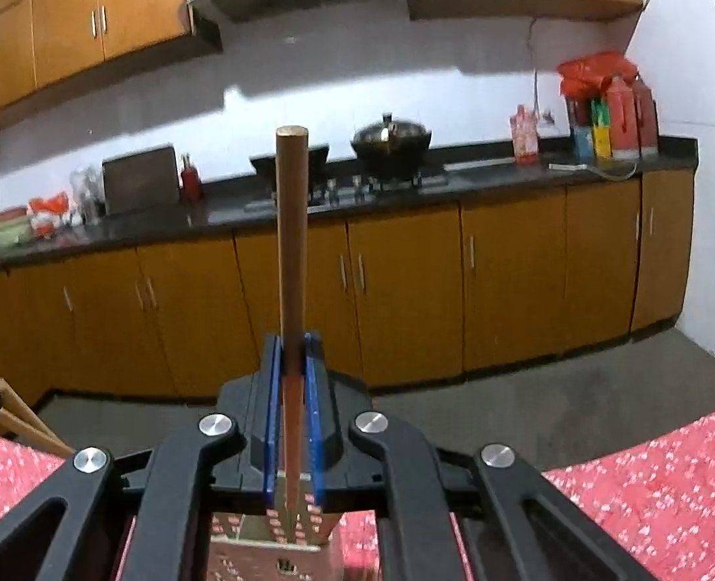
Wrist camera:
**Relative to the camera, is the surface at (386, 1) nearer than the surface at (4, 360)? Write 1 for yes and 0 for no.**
0

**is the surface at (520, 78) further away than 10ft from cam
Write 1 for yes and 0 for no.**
0

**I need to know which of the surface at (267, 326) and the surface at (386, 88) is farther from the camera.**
surface at (386, 88)

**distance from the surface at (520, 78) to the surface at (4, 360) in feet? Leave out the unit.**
9.0

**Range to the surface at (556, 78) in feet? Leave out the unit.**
5.5

